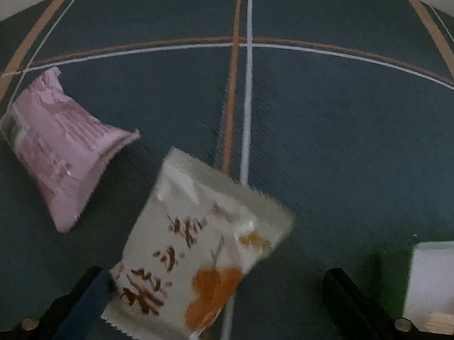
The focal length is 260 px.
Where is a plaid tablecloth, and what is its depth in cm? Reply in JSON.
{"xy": [359, 148], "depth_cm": 12.9}
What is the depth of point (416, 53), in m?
0.149
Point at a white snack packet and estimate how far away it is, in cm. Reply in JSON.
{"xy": [197, 259], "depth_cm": 10.4}
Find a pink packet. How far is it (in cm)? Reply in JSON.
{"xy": [64, 148], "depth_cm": 11.0}
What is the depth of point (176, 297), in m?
0.100
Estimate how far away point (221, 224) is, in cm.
10.7
